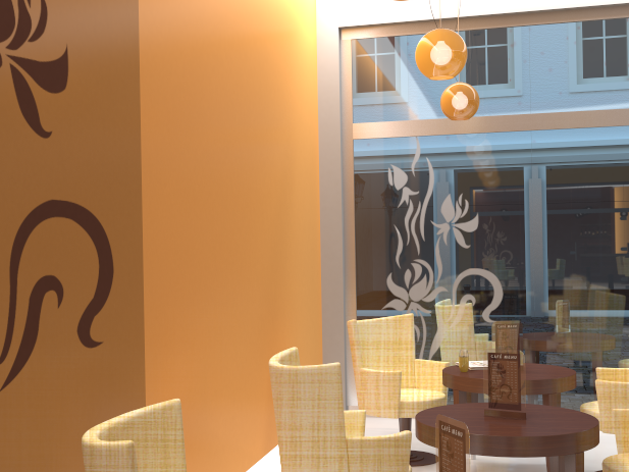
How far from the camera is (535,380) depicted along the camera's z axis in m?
5.72

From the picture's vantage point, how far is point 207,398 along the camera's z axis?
508cm

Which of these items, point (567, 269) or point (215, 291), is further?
point (567, 269)

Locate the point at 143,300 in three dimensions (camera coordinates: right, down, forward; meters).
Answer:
(-0.81, 0.30, 4.22)

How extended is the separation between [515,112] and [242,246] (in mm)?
3231

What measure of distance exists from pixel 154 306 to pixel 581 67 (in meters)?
4.89

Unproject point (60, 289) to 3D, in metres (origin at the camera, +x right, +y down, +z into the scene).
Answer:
(-0.98, 0.20, 3.44)

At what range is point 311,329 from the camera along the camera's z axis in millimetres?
7716

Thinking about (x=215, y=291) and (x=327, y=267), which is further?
(x=327, y=267)

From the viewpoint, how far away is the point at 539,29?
25.7 feet

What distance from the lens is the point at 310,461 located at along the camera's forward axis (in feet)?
13.5

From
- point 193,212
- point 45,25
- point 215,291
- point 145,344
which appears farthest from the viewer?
point 215,291

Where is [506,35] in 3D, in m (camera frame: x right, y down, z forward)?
(1.65, -1.73, 7.91)

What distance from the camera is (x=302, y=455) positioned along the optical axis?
414cm

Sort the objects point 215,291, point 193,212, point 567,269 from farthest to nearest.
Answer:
1. point 567,269
2. point 215,291
3. point 193,212

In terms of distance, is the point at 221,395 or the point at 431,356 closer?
the point at 221,395

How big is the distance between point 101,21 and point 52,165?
2.60ft

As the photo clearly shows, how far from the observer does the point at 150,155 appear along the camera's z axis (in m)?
4.34

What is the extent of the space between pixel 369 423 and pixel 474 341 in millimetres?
1162

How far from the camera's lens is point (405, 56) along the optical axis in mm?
8087

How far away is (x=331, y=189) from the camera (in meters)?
8.14

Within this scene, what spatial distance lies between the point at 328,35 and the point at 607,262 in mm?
3114

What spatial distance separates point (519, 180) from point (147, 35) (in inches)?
173
